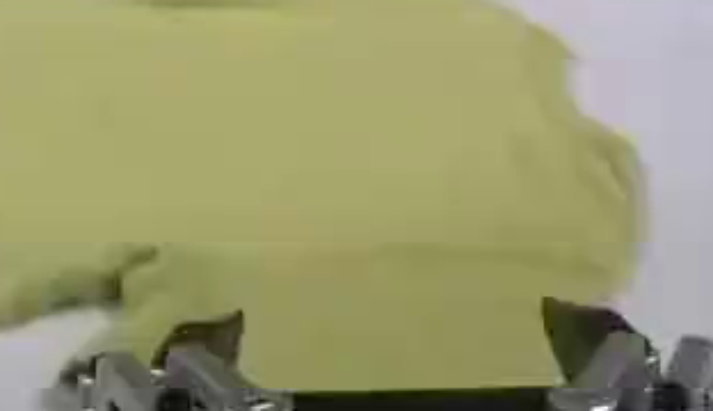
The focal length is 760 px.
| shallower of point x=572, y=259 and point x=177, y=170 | Point x=572, y=259 |
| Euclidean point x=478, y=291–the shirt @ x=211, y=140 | 7.3 in |
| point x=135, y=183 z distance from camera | 15.1 in |
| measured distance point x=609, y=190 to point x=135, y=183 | 9.4 in |
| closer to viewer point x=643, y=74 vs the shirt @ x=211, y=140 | The shirt @ x=211, y=140 |
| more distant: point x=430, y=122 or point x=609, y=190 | Point x=430, y=122 |
